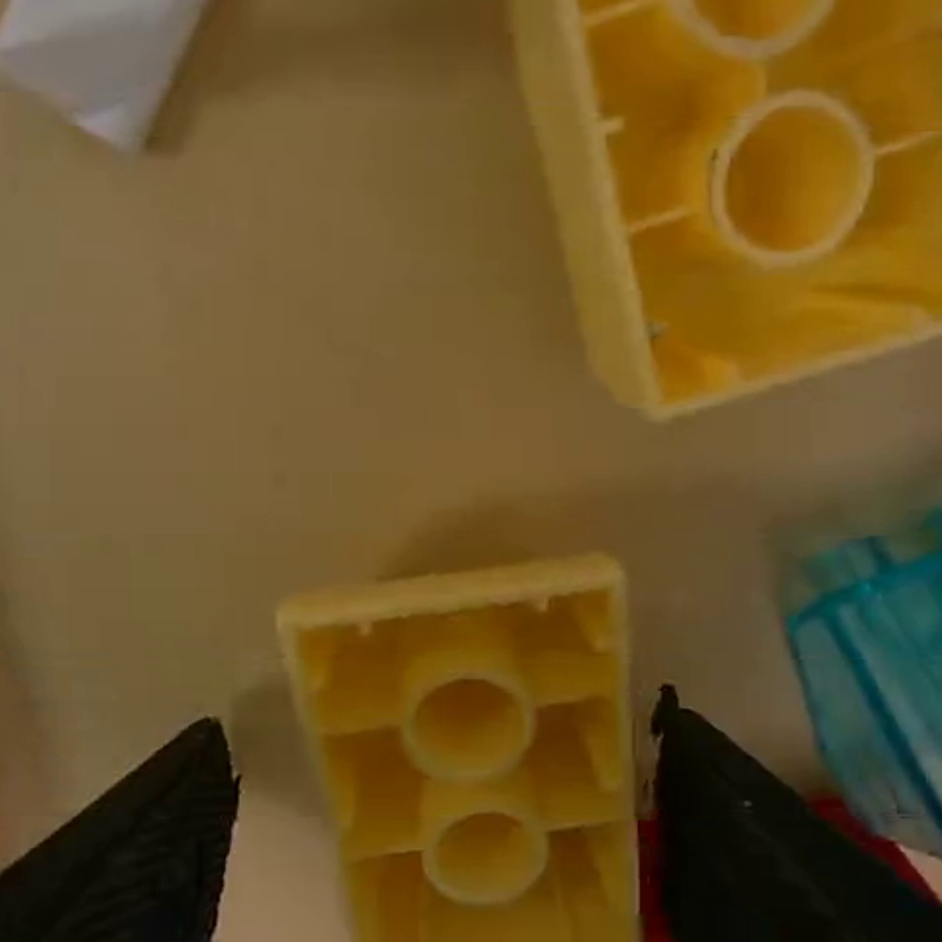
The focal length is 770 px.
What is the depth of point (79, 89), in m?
0.07
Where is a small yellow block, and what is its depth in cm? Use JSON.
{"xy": [475, 835], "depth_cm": 8.1}
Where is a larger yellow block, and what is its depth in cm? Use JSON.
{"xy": [799, 197], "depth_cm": 6.4}
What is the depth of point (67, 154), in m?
0.08
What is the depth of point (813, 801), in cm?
10.7
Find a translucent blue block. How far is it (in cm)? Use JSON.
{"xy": [937, 670], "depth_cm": 8.8}
